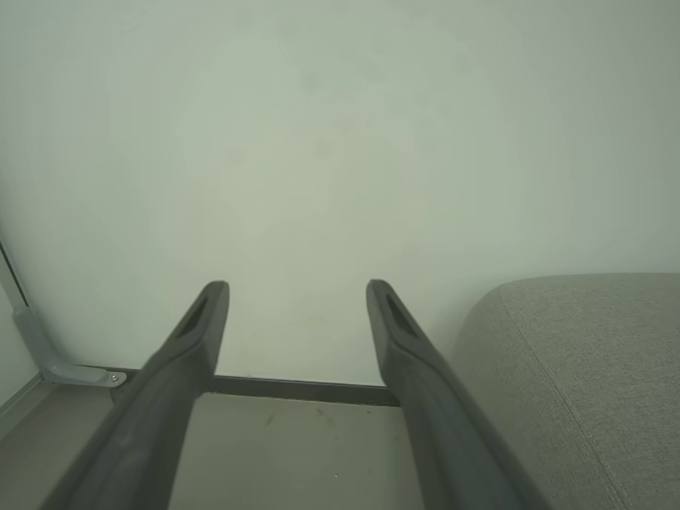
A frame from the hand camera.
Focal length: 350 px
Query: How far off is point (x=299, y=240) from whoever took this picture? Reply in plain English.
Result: 58.1 cm.
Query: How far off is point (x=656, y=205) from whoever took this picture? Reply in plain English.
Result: 49.8 cm.
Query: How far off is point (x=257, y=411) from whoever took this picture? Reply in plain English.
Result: 69.0 cm.
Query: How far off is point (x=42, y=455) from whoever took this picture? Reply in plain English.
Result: 58.6 cm.
